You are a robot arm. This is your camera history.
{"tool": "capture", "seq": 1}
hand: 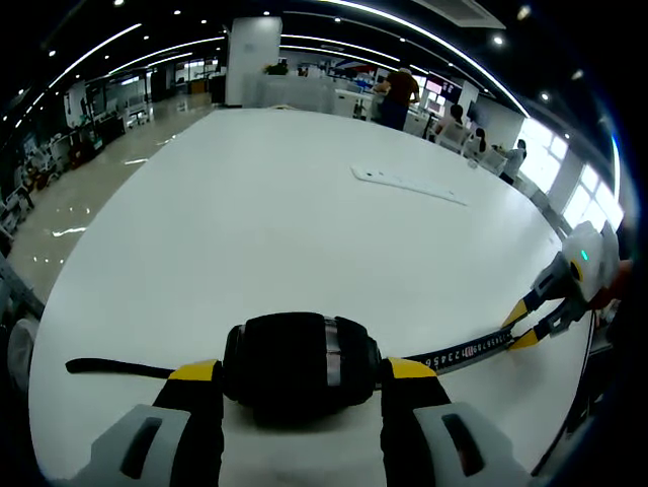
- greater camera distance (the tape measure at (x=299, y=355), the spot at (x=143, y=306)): The spot at (x=143, y=306)
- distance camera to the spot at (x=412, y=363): 3.5 inches
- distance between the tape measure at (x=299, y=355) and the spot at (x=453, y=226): 14.7 inches
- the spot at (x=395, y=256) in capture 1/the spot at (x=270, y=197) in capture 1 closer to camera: The spot at (x=395, y=256) in capture 1
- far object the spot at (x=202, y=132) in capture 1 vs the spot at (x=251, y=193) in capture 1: The spot at (x=202, y=132) in capture 1
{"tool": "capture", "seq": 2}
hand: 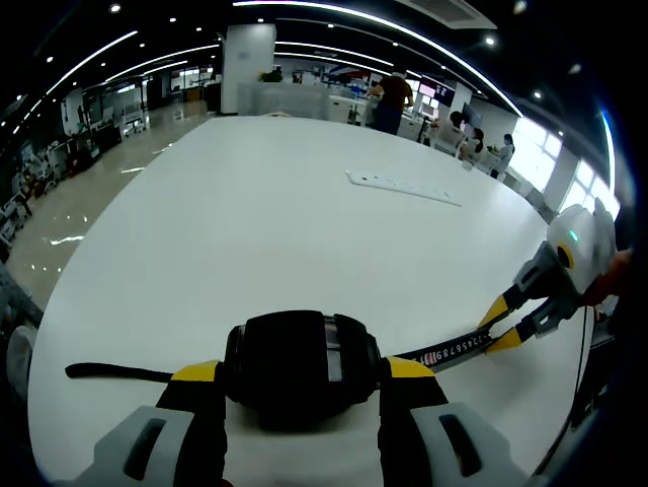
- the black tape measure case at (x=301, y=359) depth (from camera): 3.0 inches
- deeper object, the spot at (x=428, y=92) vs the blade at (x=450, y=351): The spot at (x=428, y=92)
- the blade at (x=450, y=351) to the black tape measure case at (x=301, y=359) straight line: 6.5 inches
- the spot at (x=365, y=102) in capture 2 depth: 115.2 inches
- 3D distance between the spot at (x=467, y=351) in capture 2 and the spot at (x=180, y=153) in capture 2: 24.4 inches
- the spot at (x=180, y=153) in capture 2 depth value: 15.5 inches
